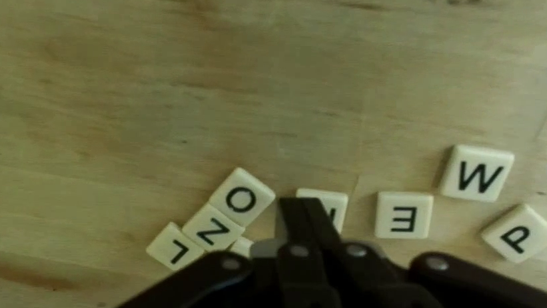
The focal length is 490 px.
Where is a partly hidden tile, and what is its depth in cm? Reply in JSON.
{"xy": [404, 208], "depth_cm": 17.6}
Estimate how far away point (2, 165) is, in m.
0.199
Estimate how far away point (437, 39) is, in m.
0.150
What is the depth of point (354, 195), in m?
0.182
